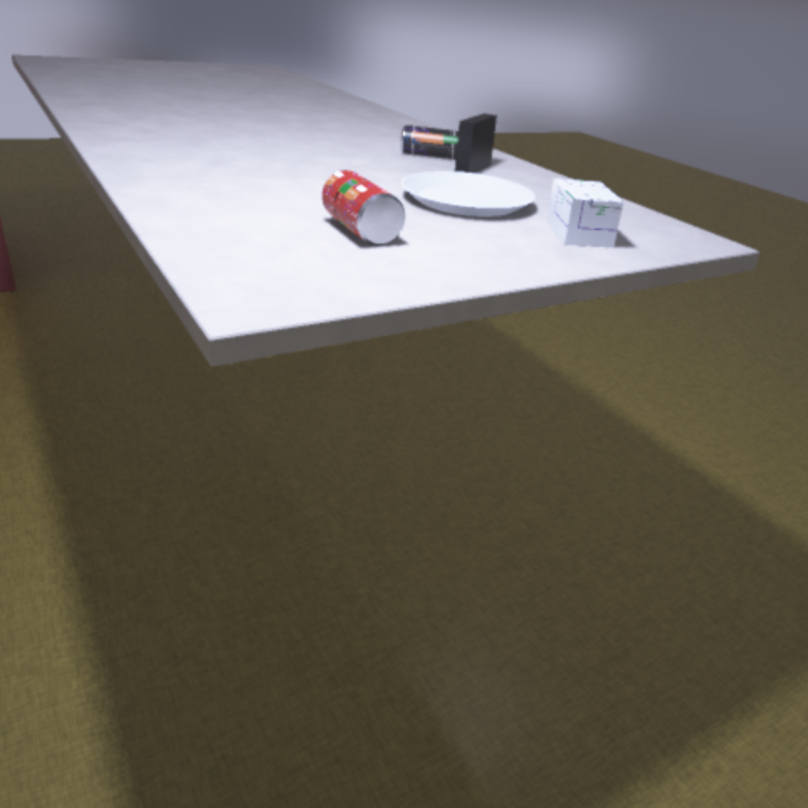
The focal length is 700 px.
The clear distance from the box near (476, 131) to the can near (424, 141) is 0.014 m.
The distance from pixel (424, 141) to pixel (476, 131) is 0.147 m.
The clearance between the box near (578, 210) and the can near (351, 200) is 0.223 m.
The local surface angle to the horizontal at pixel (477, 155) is 89 deg.
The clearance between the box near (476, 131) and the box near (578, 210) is 0.257 m.
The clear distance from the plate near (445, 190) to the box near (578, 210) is 0.033 m.
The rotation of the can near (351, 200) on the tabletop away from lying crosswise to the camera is 62 deg.
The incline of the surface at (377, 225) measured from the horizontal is 90 deg.
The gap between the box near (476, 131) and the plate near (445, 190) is 0.055 m.
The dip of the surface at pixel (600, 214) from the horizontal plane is 90 deg.
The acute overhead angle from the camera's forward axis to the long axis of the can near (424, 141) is 85 deg.
